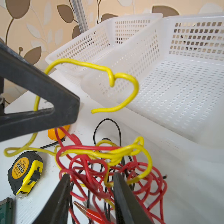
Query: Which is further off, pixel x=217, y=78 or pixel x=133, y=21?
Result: pixel x=133, y=21
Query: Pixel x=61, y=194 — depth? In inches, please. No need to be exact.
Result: 3
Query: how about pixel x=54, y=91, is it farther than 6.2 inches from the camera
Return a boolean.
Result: false
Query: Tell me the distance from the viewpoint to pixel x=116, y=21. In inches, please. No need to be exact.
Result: 21
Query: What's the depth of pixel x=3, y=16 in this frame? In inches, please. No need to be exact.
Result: 16
